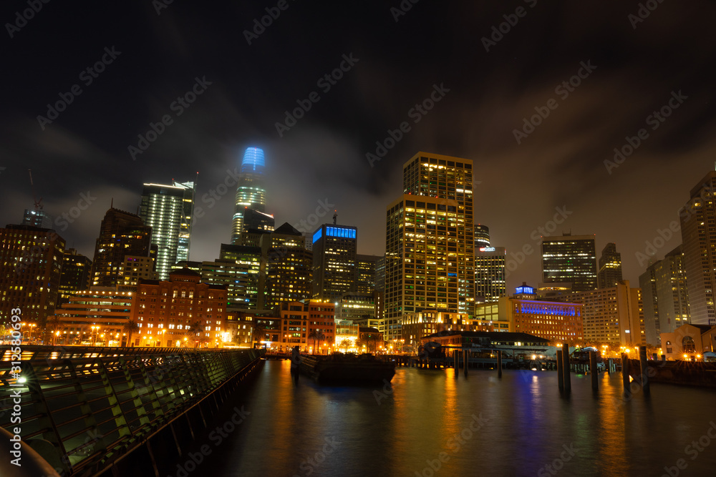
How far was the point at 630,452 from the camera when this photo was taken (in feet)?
72.1

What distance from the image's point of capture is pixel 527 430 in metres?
28.0

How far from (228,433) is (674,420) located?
3241 cm

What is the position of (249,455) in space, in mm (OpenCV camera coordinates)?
(-4126, 8280, 17703)

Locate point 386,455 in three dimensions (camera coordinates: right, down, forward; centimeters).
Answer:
(117, 901, 1933)

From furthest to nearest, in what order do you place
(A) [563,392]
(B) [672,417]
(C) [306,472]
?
(A) [563,392], (B) [672,417], (C) [306,472]

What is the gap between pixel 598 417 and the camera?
35.0 meters

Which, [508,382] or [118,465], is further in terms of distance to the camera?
[508,382]

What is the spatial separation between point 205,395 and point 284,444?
16.2 feet

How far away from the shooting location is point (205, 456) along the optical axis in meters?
16.6

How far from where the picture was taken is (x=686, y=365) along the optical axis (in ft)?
261

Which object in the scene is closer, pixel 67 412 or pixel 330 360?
pixel 67 412

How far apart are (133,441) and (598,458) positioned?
19.1 metres

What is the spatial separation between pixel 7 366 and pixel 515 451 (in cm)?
2068

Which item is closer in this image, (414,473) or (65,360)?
(65,360)

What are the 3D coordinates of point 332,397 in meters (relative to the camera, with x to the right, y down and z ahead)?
(-2.35, 14.70, 43.03)

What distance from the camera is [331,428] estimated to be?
82.8ft

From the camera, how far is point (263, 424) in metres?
25.2

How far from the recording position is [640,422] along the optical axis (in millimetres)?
32625

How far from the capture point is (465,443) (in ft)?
75.3

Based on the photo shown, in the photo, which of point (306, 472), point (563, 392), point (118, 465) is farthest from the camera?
point (563, 392)

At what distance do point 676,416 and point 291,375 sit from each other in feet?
171

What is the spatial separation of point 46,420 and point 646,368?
235 feet
